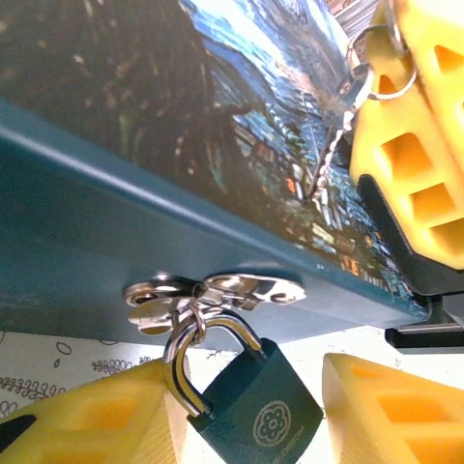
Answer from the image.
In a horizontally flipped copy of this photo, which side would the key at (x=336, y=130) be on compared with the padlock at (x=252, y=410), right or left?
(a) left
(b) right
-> (a) left
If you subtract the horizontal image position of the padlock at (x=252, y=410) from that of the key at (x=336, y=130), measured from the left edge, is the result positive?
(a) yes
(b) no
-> (a) yes
